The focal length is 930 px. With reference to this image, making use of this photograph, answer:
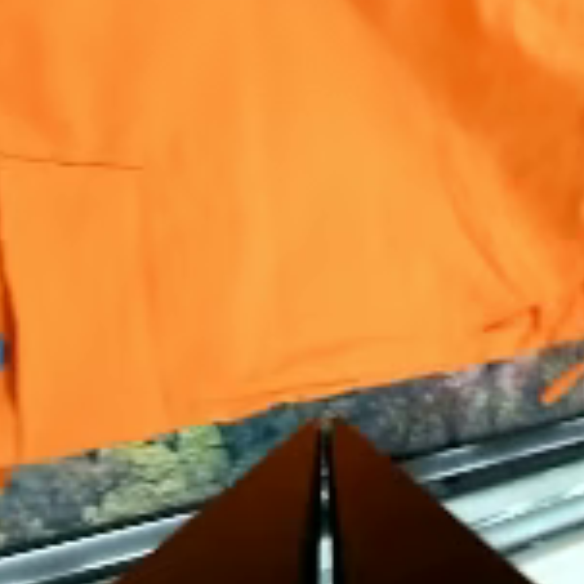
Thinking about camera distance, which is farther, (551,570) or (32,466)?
(551,570)

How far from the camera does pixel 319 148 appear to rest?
391mm

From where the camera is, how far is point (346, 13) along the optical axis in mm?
404

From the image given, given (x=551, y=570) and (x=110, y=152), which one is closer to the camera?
(x=110, y=152)

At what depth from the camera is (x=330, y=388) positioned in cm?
40.1

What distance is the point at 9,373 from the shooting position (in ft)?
1.027

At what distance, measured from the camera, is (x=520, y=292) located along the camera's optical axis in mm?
464

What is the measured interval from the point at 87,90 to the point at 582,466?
34.2 centimetres

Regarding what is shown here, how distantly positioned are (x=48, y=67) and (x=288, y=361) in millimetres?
146

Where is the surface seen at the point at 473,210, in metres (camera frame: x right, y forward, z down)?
(0.087, 0.445, -0.039)

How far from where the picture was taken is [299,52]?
386mm

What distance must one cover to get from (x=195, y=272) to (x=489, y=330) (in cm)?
17.6

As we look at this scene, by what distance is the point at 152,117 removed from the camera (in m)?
0.346

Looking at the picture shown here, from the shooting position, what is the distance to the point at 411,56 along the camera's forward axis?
0.427 metres

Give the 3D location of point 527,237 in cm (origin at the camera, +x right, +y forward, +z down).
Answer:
(11.8, 46.7, -2.7)

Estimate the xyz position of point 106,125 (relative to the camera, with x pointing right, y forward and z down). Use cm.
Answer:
(-6.7, 33.8, -6.0)

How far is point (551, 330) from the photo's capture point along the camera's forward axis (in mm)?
487

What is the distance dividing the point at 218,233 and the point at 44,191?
0.068 meters

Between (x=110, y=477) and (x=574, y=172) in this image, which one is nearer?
(x=110, y=477)

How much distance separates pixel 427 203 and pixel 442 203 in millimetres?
10

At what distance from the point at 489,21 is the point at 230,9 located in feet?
0.455
